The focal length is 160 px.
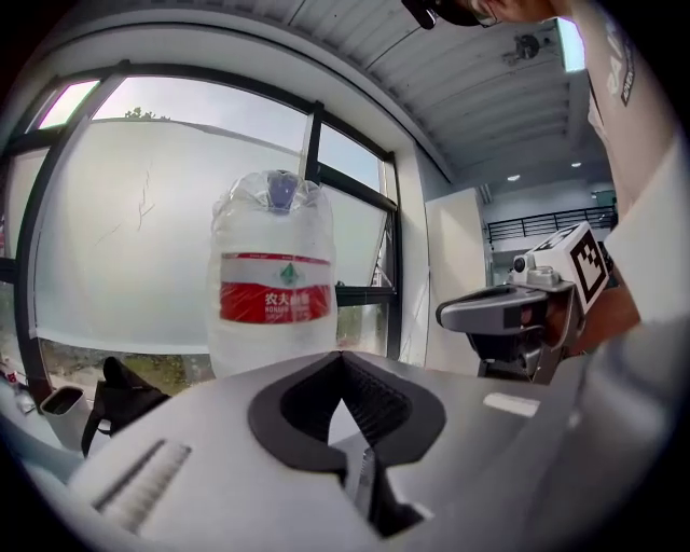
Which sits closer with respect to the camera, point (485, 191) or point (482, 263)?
point (482, 263)

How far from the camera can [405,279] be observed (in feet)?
4.637

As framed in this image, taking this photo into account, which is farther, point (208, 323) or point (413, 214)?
point (413, 214)

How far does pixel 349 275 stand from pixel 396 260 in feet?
1.571

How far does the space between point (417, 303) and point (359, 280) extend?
535 millimetres

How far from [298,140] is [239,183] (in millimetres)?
1142

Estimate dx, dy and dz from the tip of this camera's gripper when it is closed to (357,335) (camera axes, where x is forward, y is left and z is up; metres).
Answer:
(1.255, -0.119, -0.483)

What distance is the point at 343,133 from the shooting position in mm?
1247

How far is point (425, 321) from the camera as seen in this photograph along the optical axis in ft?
3.997

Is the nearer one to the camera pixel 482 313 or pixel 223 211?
pixel 482 313

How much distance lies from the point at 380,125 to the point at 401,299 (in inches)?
66.38

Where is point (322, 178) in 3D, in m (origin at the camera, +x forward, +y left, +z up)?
(1.019, 0.137, 0.664)

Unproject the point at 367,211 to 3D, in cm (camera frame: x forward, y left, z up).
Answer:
(138.3, -21.6, 56.1)

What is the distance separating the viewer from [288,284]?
0.230m

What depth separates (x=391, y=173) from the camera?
154.6cm

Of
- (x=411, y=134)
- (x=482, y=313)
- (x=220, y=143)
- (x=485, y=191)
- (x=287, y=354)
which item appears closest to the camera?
(x=482, y=313)

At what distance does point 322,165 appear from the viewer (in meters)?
0.993

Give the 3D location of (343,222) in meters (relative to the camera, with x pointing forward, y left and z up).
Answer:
(1.223, -0.004, 0.404)

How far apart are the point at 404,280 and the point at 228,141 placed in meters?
1.685

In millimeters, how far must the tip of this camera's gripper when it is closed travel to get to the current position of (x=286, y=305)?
148

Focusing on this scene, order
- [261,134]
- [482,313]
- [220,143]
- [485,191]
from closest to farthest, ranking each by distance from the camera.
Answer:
[482,313] → [220,143] → [261,134] → [485,191]

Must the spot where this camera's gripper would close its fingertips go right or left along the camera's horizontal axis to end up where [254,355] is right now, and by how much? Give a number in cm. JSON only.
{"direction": "left", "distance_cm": 13.8}

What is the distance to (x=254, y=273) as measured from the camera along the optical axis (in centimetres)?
21.3

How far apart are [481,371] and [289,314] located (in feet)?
4.528

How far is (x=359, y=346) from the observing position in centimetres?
139.1

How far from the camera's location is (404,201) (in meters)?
1.462

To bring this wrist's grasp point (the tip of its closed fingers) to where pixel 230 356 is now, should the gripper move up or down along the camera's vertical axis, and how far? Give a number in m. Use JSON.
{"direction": "down", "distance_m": 0.074}
